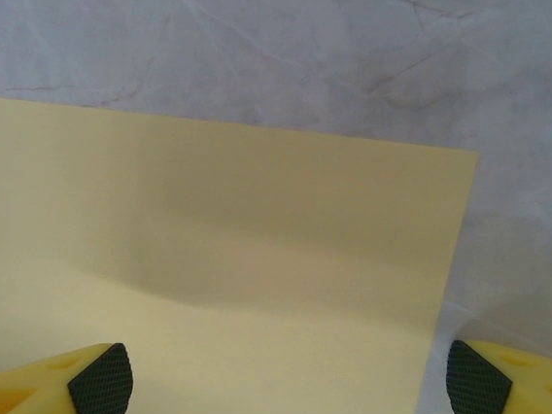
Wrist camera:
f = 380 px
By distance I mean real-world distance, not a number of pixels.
As the crow flies, the spot at [500, 230] to the spot at [72, 257] is 5 inches.
As the crow flies, the spot at [59, 103] to the spot at [534, 133] is 4 inches.
As the crow flies, the spot at [513, 117] to the spot at [63, 213] is 5 inches.
The range from the camera to the spot at [176, 181] is 4 inches.
The z-distance from the camera to the spot at [500, 230] is 3 inches.
